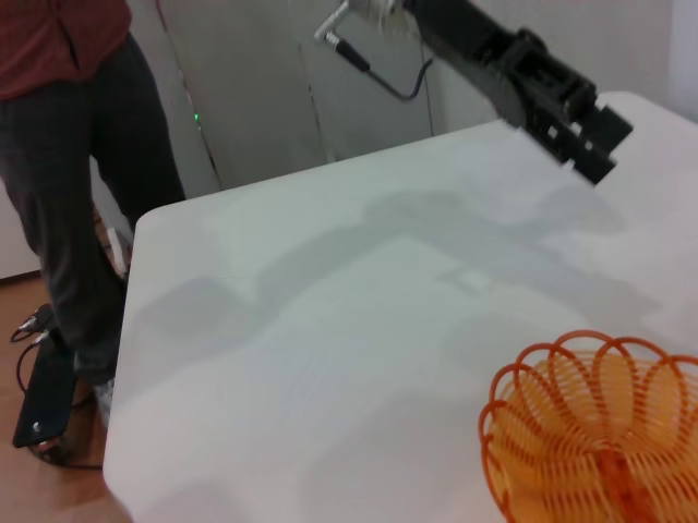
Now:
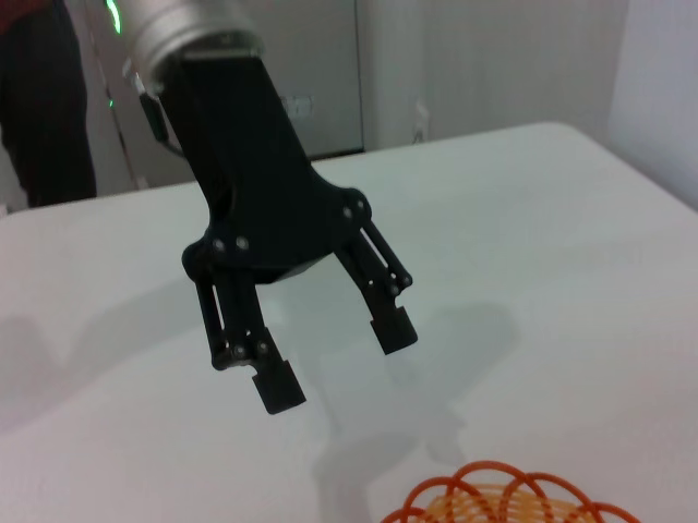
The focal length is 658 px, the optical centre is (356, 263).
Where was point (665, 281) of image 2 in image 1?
out of view
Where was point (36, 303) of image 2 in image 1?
[194, 264]
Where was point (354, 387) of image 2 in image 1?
[461, 307]
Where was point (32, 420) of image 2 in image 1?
[208, 343]
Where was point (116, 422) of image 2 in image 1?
[273, 341]
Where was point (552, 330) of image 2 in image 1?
[631, 254]
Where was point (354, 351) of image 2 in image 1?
[458, 281]
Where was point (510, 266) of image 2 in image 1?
[590, 208]
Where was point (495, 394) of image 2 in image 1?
[583, 305]
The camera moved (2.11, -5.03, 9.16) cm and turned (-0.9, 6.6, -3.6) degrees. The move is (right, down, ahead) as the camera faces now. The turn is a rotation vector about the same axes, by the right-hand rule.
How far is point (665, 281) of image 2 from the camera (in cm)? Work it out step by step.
In image 1: out of view, so can't triangulate
Depth by eye ≈ 50.1 cm
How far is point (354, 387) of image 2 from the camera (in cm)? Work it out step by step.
In image 1: (461, 307)
Lens distortion: small
Corrected for the turn = (461, 307) rotated by (0.9, -6.6, 3.6) degrees = (382, 300)
Shift in y = 300 − 387 = -87 px
Pixels from centre = 300 − 263 = 37 px
Depth = (focal length × move down − pixels from centre × move ahead) / shift = (658 × (-5.03) − 37 × 9.16) / (-87) = (-3309.74 − 338.92) / (-87) = -3648.66 / (-87) = 41.9 cm
